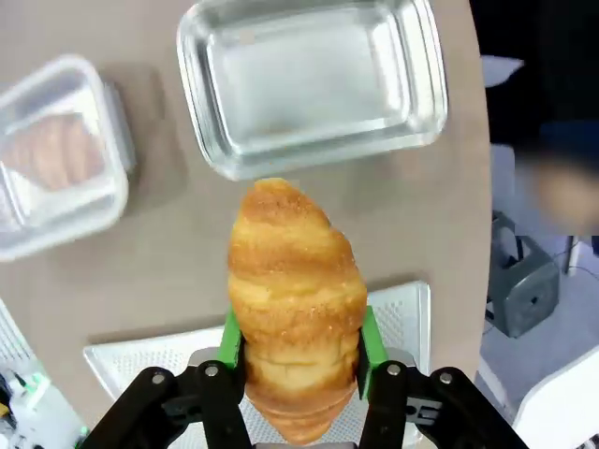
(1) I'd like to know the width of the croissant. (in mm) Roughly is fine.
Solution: 47
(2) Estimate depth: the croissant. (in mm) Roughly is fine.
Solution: 110
